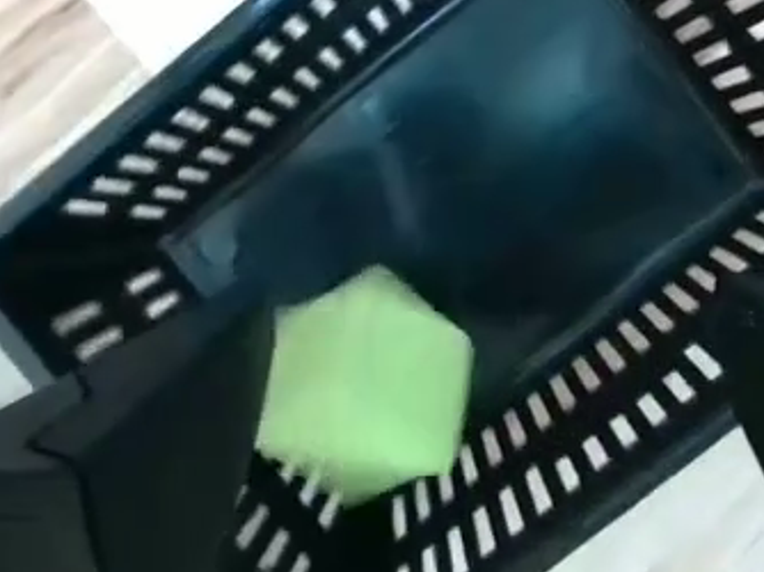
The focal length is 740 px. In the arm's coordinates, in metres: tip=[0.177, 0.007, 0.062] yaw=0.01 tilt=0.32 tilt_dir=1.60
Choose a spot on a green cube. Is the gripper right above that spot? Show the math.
Green cube: at (367, 380)
Spot straight below the gripper: (467, 251)
Gap right in the picture ≈ -0.020 m
Gap up in the picture ≈ -0.019 m
Picture right, in the arm's axes = (cos(yaw), sin(yaw)) = (cos(0.01), sin(0.01)) = (1.000, 0.010)
Picture up, in the arm's axes = (-sin(yaw), cos(yaw)) = (-0.010, 1.000)
Move = gap right · picture right + gap up · picture up = -0.020 · (1.000, 0.010) + (-0.019) · (-0.010, 1.000) = (-0.020, -0.019) m
Goal = tip + move = (0.177, 0.007) + (-0.020, -0.019) = (0.157, -0.012) m
Distance to move = √((-0.020)² + (-0.019)²) = 0.028 m
Lined up (within 0.02 m)? 0.028 ≥ 0.02, so no
